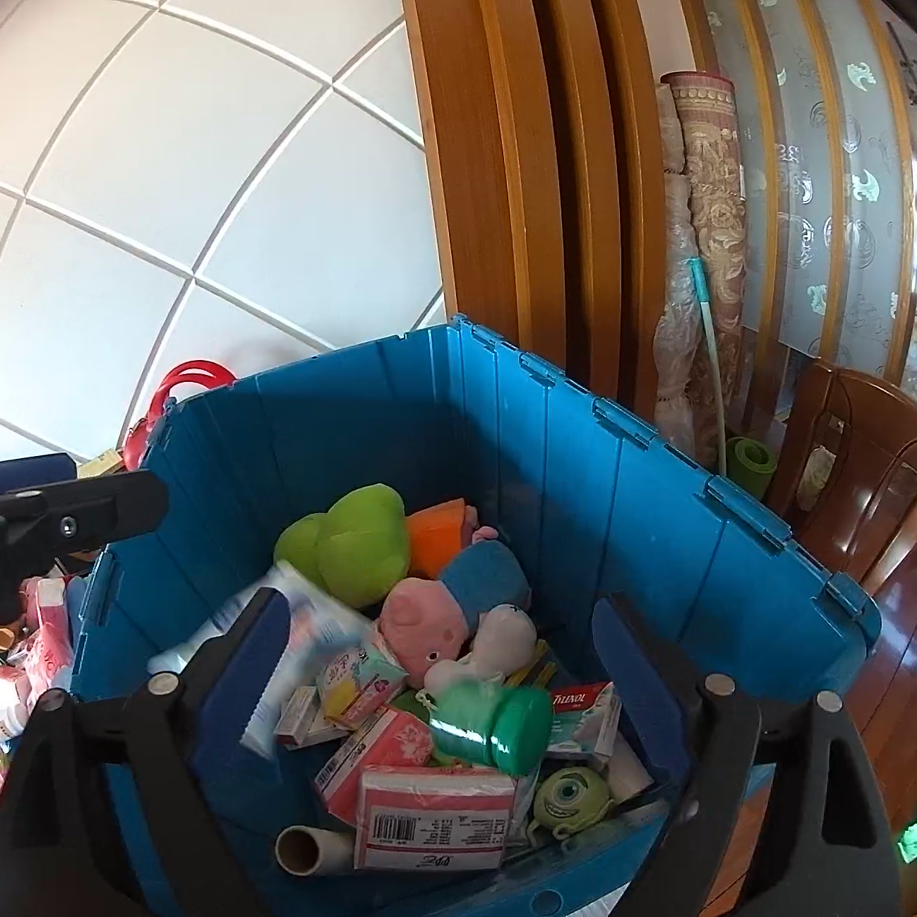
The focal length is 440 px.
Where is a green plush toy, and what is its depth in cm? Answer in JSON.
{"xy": [354, 548], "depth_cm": 45.4}
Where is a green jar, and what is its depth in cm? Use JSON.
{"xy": [487, 723], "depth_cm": 29.0}
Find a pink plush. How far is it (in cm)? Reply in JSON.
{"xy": [421, 622], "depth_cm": 41.8}
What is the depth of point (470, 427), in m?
0.579
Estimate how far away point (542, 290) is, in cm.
70.9
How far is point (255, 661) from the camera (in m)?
0.091
